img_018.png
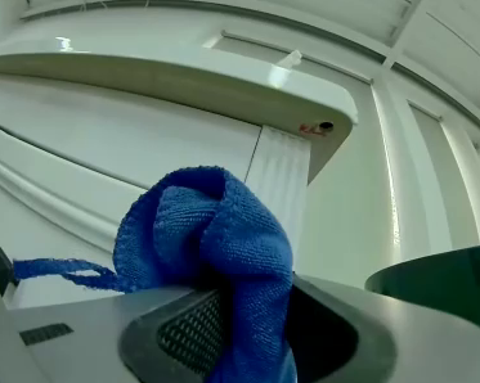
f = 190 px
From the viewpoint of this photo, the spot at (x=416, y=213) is 82 centimetres away.
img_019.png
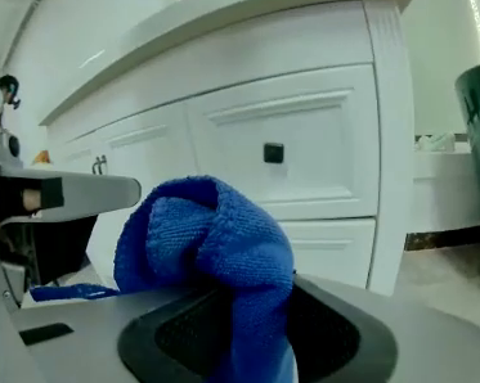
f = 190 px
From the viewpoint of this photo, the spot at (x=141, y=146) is 38 centimetres away.
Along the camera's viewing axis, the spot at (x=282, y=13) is 21 centimetres out.
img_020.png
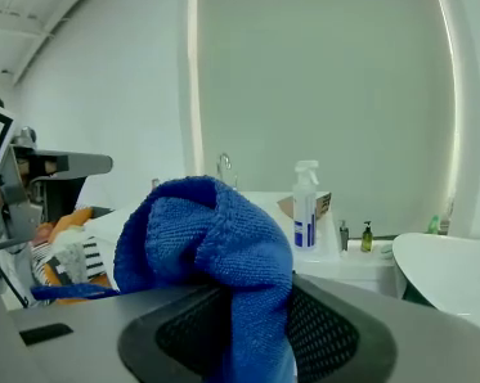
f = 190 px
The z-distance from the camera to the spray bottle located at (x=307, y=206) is 48 centimetres.
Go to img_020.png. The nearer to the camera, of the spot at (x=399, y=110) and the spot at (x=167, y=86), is the spot at (x=399, y=110).
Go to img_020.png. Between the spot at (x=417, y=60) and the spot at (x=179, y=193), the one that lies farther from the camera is the spot at (x=417, y=60).
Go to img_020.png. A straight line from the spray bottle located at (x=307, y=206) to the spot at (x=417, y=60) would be 111 centimetres long.
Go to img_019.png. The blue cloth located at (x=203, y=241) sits 8 centimetres from the camera.
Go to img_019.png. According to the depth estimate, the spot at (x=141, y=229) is 10 centimetres from the camera.
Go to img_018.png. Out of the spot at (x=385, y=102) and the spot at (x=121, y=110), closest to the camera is the spot at (x=121, y=110).
